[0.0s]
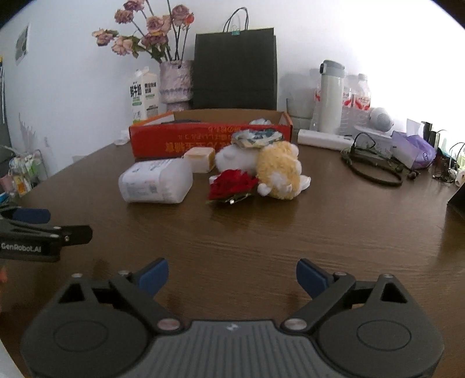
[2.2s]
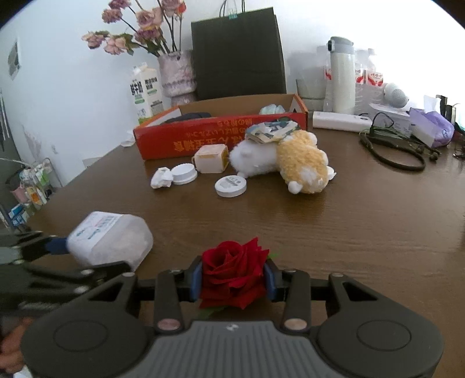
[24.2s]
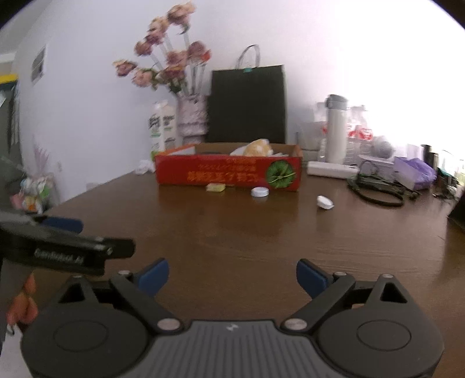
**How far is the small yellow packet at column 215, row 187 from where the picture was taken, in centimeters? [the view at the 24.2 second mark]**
44 centimeters

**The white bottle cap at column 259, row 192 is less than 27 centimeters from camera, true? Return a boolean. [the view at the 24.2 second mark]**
false

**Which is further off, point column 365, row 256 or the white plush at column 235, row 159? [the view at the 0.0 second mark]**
the white plush at column 235, row 159

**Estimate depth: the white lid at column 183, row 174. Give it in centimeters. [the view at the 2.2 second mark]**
31 centimeters

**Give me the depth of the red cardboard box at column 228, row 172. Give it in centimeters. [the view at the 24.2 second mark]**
44 centimeters

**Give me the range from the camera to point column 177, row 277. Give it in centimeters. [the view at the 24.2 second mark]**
21 centimeters

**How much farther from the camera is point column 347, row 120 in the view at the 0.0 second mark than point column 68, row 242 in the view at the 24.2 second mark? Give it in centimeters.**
46 centimeters

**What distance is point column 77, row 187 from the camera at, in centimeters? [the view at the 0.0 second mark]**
33 centimeters

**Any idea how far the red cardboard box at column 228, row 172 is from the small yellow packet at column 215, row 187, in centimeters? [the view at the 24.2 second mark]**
4 centimeters

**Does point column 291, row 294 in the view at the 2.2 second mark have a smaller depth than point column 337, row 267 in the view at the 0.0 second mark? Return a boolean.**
true

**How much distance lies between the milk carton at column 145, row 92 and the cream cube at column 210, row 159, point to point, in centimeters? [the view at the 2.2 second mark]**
44 centimeters

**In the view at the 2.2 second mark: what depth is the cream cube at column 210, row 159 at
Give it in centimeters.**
31 centimeters

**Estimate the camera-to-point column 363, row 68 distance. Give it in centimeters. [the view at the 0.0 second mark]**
49 centimeters

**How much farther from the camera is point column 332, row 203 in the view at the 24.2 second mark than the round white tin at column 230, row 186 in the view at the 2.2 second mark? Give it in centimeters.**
10 centimeters

